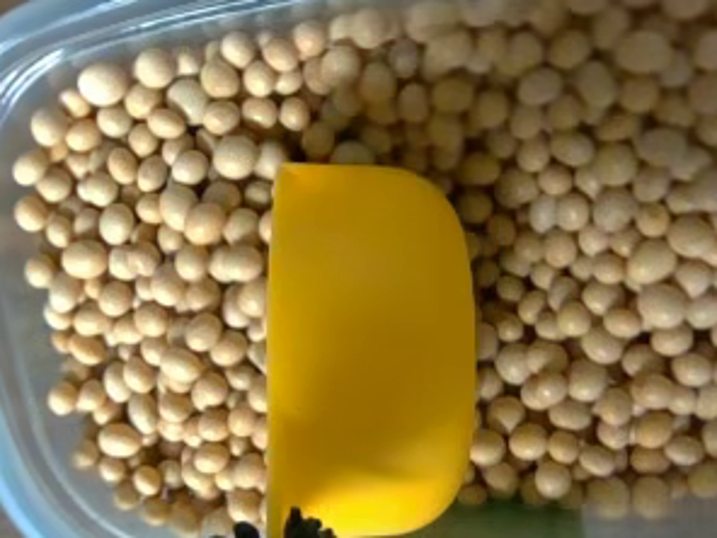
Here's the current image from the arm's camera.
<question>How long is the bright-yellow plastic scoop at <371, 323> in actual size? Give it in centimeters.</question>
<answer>I'd put the bright-yellow plastic scoop at <371, 323> at 5.4 centimeters.</answer>
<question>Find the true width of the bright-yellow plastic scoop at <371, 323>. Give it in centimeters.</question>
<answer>roughly 3.0 centimeters</answer>
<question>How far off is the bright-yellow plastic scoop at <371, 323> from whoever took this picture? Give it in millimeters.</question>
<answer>Around 109 millimeters.</answer>
